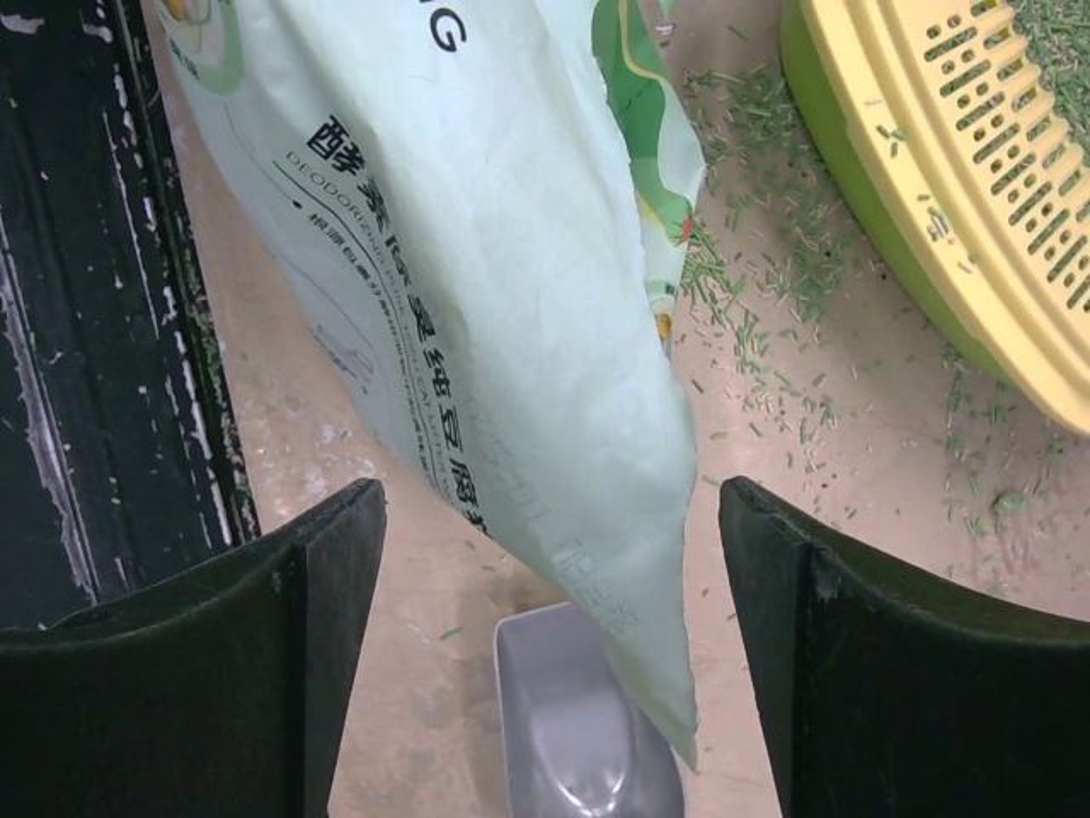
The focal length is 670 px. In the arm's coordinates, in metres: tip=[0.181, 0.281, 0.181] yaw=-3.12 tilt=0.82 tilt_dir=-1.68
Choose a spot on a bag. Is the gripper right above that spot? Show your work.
Bag: pixel (430, 161)
Spot straight below the gripper: (551, 488)
Gap right in the picture ≈ -0.025 m
Gap up in the picture ≈ 0.064 m
Picture right, in the arm's axes = (cos(yaw), sin(yaw)) = (cos(-3.12), sin(-3.12)) = (-1.000, -0.022)
Picture up, in the arm's axes = (-sin(yaw), cos(yaw)) = (0.022, -1.000)
Move = gap right × picture right + gap up × picture up = -0.025 × (-1.000, -0.022) + 0.064 × (0.022, -1.000) = (0.026, -0.063) m
New position = tip + move = (0.181, 0.281) + (0.026, -0.063) = (0.207, 0.218) m
Length of the move = √(0.026² + (-0.063)²) = 0.068 m
Lined up (within 0.02 m)? 0.068 ≥ 0.02, so no
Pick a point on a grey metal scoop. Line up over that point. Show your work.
Grey metal scoop: pixel (585, 754)
Spot straight below the gripper: (551, 488)
Gap right in the picture ≈ 0.040 m
Gap up in the picture ≈ -0.170 m
Picture right, in the arm's axes = (cos(yaw), sin(yaw)) = (cos(-3.12), sin(-3.12)) = (-1.000, -0.022)
Picture up, in the arm's axes = (-sin(yaw), cos(yaw)) = (0.022, -1.000)
Move = gap right × picture right + gap up × picture up = 0.040 × (-1.000, -0.022) + (-0.170) × (0.022, -1.000) = (-0.044, 0.169) m
New position = tip + move = (0.181, 0.281) + (-0.044, 0.169) = (0.137, 0.450) m
Length of the move = √((-0.044)² + 0.169²) = 0.175 m
Lined up before moving (within 0.02 m)? 0.175 ≥ 0.02, so no
